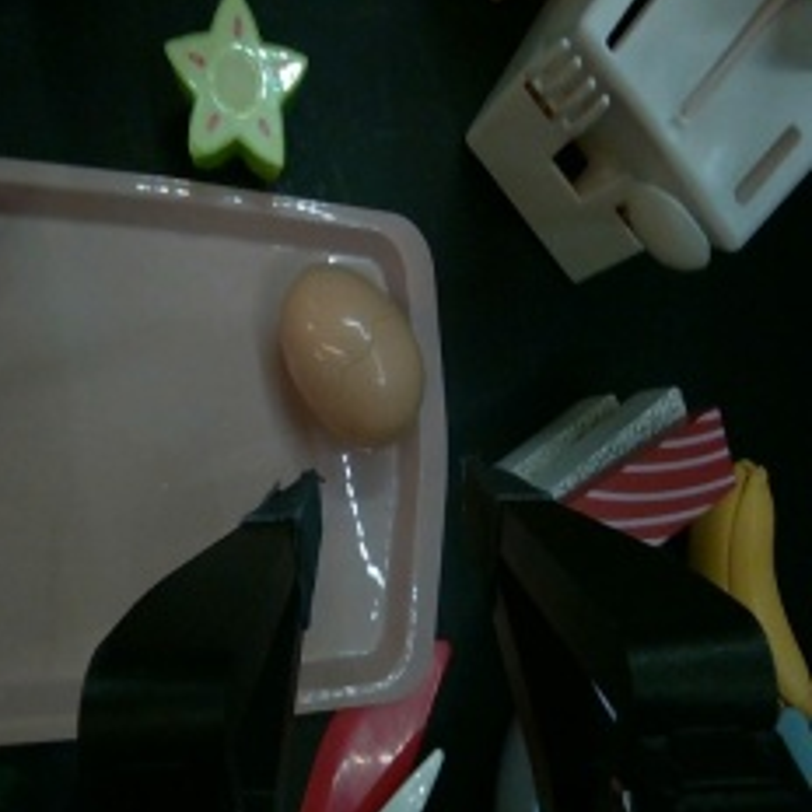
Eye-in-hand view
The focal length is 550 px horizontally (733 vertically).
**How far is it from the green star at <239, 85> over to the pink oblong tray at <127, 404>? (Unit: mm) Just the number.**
91

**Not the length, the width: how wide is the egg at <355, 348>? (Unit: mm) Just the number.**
47

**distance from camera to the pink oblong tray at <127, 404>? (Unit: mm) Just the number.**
194

